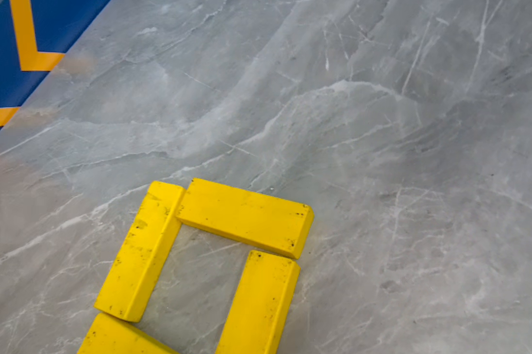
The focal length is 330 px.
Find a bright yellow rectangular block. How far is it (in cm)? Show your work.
Location: (133, 276)
Edge pixels: (123, 241), (165, 259)
Size in the image = √((165 - 123)² + (259 - 241)²) = 46 px
True size ≈ 3.2 cm
Distance = focal length × true size / size in the image = 330 × 3.2 / 46 = 23.0 cm
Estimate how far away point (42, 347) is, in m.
0.232
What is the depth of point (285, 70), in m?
0.264
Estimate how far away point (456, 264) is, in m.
0.175
